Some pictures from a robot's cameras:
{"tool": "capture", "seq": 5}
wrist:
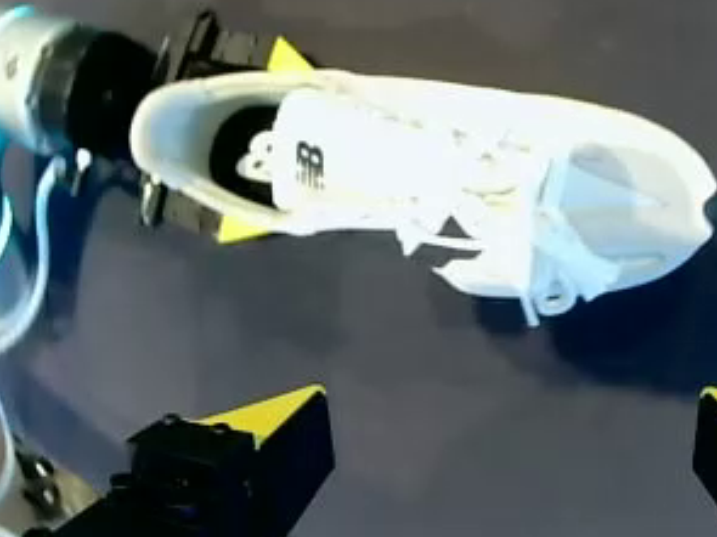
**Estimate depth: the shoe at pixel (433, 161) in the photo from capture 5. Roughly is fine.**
The camera is 20 cm from the shoe at pixel (433, 161) in the photo from capture 5.

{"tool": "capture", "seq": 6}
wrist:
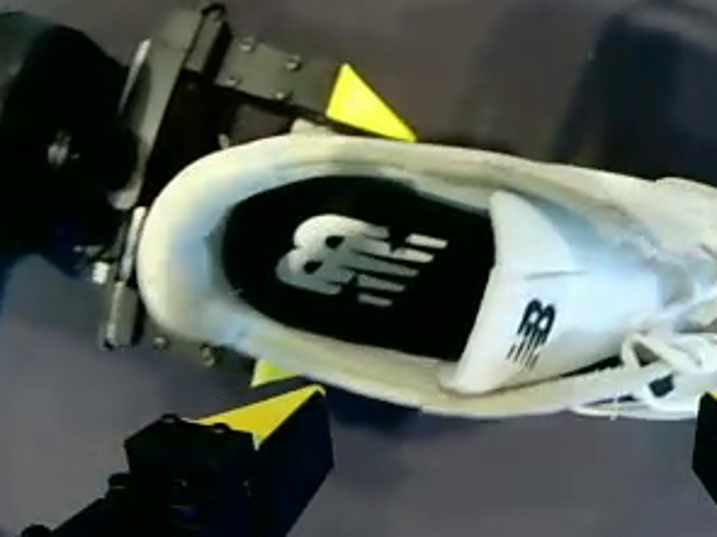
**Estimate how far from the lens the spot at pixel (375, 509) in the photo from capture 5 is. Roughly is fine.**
I'd say 34 cm.

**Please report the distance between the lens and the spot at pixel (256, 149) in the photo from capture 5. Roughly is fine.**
The spot at pixel (256, 149) in the photo from capture 5 sits about 29 cm away.

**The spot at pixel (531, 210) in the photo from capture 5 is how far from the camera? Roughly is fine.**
19 cm or so.

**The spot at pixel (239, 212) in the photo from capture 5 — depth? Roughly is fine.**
Depth: 24 cm.

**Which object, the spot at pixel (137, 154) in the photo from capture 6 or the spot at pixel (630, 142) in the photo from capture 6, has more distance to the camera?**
I think the spot at pixel (630, 142) in the photo from capture 6.

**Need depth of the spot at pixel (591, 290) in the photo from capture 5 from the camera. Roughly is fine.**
21 cm, roughly.

